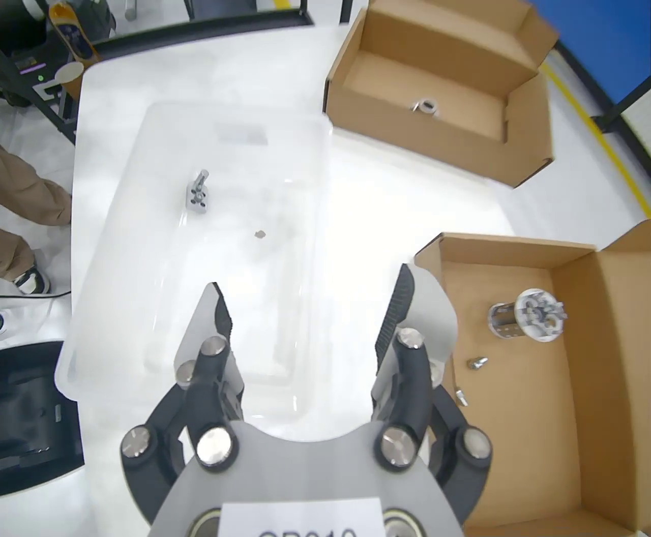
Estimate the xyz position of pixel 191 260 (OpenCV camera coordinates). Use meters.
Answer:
(-0.160, -0.004, 0.299)

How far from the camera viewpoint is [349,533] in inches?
1.68

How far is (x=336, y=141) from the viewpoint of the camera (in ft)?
1.23

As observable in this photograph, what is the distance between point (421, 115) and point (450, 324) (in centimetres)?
33.4

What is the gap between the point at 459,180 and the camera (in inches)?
14.49

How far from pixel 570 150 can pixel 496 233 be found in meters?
1.41

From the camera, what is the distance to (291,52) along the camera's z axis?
0.43 m

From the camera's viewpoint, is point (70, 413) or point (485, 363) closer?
point (485, 363)

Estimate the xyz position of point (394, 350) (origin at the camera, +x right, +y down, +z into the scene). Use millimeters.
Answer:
(24, 28, 80)

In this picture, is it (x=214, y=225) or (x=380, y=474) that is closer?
(x=380, y=474)

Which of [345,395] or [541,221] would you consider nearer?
[345,395]

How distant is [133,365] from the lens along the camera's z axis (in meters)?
0.26

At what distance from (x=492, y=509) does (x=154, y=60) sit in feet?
2.65

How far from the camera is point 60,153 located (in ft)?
3.44

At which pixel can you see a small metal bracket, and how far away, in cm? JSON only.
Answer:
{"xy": [197, 196], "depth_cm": 31.4}

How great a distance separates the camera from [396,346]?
0.263 ft

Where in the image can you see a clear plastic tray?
[316,168]

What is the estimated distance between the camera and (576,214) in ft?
3.37

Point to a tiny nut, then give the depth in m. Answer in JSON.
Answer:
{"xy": [259, 235], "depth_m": 0.315}

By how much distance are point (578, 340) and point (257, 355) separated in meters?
0.39
